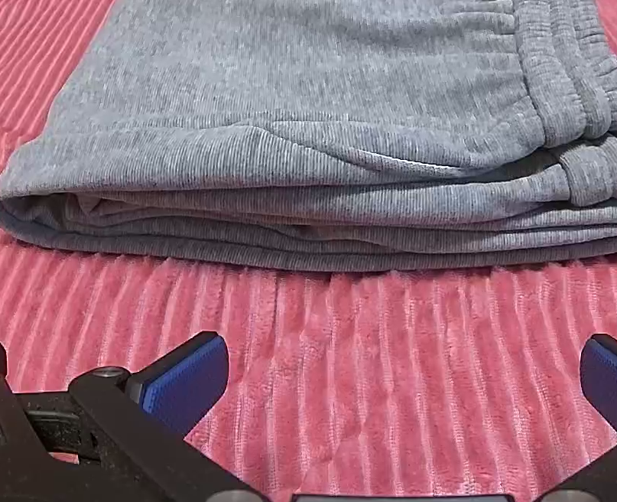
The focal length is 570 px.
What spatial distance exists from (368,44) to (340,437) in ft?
0.708

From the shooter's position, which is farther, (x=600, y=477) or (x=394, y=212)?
(x=394, y=212)

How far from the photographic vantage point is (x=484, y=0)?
30.7 cm

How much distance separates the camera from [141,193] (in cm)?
23.8

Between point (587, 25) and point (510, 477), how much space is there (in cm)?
22.8

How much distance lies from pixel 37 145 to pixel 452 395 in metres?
0.223

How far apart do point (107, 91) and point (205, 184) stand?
10.4 centimetres

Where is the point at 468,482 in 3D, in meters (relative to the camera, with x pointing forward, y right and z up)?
(0.192, 0.056, -0.086)

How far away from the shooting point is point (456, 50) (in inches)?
11.50

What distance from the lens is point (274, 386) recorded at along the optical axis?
8.91 inches

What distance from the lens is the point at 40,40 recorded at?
0.440 meters

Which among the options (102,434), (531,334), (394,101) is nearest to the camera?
(102,434)

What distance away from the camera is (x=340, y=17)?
0.319 meters

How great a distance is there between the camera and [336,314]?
24.6 centimetres

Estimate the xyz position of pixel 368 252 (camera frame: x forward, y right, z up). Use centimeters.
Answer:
(25.4, 2.7, -0.1)

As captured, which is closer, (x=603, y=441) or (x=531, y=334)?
(x=603, y=441)

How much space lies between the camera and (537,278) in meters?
0.248

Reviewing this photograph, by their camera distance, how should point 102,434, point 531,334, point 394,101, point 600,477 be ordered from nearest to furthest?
point 600,477, point 102,434, point 531,334, point 394,101

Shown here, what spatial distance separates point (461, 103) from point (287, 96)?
90 millimetres

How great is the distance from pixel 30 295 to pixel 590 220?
0.877 feet

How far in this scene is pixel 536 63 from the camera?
9.79 inches

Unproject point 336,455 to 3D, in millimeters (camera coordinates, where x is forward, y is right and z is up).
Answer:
(204, 9, -76)

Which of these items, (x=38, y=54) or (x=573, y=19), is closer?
(x=573, y=19)
